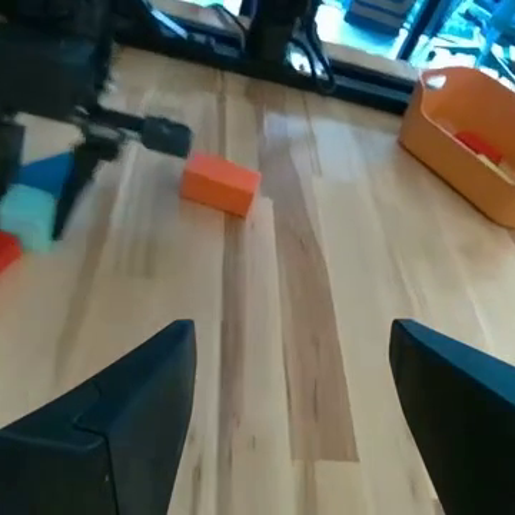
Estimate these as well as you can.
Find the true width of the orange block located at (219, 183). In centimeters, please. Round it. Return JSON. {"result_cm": 4}
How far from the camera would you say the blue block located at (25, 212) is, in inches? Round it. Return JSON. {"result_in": 12}
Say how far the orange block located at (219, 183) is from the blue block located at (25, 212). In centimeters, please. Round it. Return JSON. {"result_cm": 15}
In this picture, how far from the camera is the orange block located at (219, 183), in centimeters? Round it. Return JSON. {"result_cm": 38}
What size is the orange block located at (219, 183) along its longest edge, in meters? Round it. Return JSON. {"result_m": 0.06}
